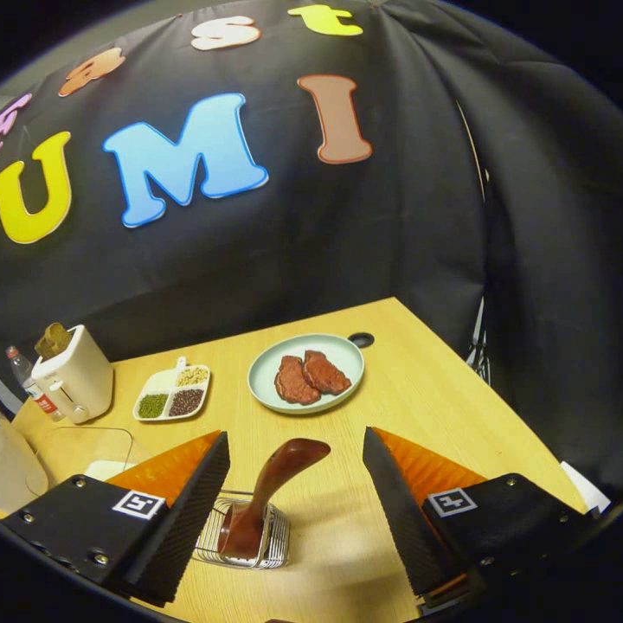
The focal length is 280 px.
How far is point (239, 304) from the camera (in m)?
0.642
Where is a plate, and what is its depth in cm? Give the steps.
Pixel: (342, 351)
Edges: (249, 388), (362, 360)
Size in the image = √((362 − 249)² + (388 − 360)²) = 116 px
Physical size ≈ 19.0 cm
Distance from the camera = focal length × physical size / size in the image = 280 × 19.0 / 116 = 45.9 cm
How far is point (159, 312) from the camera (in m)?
0.616
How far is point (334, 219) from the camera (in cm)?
58.8
